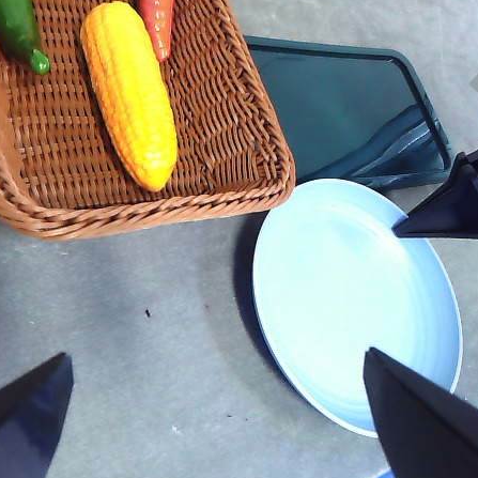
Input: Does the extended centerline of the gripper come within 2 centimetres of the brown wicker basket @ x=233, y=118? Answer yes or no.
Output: no
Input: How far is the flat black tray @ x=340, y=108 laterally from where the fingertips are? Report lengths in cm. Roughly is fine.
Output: From here, 12 centimetres right.
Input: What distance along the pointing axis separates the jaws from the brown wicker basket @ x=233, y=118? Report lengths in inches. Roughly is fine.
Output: Approx. 10 inches.
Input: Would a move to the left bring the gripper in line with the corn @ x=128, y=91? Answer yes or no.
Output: yes
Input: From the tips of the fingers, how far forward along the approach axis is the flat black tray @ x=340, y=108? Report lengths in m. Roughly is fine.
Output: That'd be 0.40 metres.
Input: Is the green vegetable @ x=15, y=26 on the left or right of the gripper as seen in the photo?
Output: Left, that's it.
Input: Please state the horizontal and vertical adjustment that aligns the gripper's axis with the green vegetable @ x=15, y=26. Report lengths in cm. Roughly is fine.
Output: Move 13 centimetres left and 9 centimetres up.
